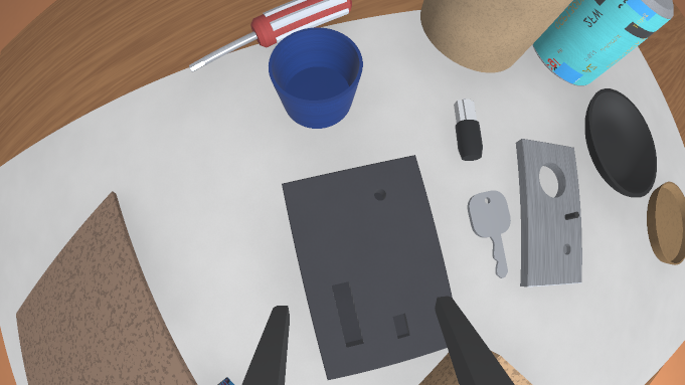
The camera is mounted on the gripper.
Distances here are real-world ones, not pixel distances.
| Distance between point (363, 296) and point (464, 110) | 4.9 inches |
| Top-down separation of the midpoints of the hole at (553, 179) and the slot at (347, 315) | 6.1 inches |
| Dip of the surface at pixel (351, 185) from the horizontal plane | 0 degrees |
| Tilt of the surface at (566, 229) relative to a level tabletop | 0 degrees |
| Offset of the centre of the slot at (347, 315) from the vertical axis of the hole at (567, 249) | 5.8 inches |
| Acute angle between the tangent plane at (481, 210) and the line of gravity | 90 degrees |
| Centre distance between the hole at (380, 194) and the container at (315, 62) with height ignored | 3.0 inches |
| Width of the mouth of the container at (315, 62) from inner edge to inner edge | 1.8 inches |
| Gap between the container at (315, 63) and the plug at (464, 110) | 2.5 inches |
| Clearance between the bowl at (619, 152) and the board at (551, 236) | 0.4 inches |
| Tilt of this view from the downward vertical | 12 degrees |
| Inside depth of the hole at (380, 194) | 0.4 inches |
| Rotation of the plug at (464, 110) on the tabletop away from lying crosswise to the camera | 89 degrees |
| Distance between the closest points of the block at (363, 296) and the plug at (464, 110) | 1.4 inches |
